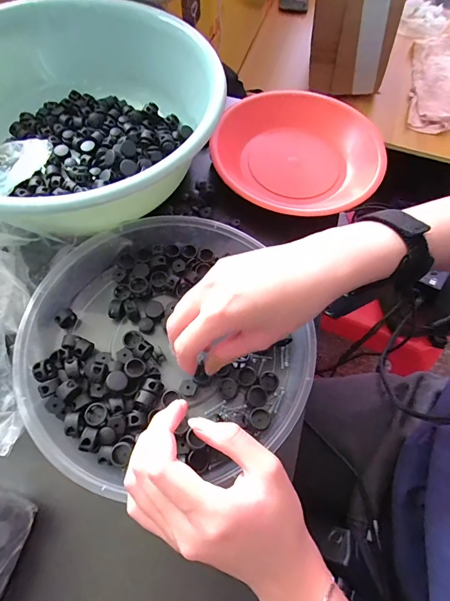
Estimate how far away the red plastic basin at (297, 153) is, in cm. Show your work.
Edges: (209, 153), (387, 153)
Actual size ≈ 20.5 cm
Size in the image = 387 - 209 = 178 px
Focal length ≈ 360 px
Depth = focal length · actual size / size in the image = 360 · 20.5 / 178 = 41.5 cm
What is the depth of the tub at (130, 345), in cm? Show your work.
Edges: (11, 359), (317, 359)
Actual size ≈ 26.4 cm
Size in the image = 317 - 11 = 306 px
Depth = focal length · actual size / size in the image = 360 · 26.4 / 306 = 31.1 cm
